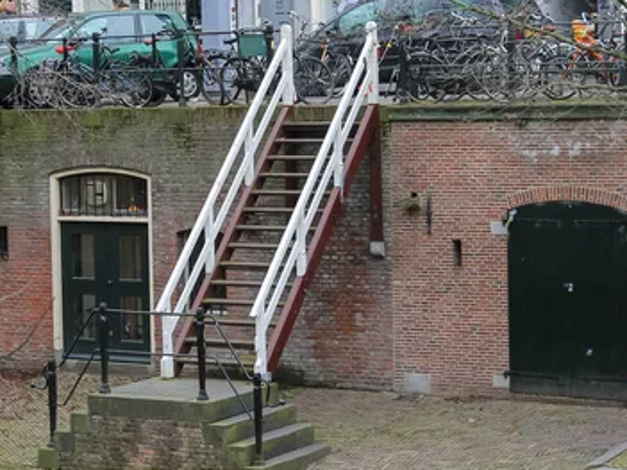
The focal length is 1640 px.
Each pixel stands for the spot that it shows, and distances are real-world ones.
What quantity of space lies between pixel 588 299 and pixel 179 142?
17.5ft

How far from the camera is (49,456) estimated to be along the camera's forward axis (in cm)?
1583

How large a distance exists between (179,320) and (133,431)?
206cm

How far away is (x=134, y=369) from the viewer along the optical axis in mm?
20273

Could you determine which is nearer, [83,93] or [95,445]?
[95,445]

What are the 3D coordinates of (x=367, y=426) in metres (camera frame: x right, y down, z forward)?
(0.56, 2.00, 17.26)

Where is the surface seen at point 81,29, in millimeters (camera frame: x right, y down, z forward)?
(-3264, -2888, 22986)

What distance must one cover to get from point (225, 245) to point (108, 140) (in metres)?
3.47

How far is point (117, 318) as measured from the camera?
20.7m

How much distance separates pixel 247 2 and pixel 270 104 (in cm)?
1265

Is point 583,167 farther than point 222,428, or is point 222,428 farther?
point 583,167

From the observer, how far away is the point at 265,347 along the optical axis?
16137mm

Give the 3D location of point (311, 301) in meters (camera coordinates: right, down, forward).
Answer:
(-0.02, 0.77, 19.11)

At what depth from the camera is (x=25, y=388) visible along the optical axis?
1975 cm

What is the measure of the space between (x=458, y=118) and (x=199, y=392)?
4831mm

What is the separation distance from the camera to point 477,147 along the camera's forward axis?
18.2 meters

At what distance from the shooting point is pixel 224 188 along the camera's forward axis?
19.7 meters

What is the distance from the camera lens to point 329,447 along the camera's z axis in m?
16.1

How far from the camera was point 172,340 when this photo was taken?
16.5 metres

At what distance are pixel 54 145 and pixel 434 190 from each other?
201 inches
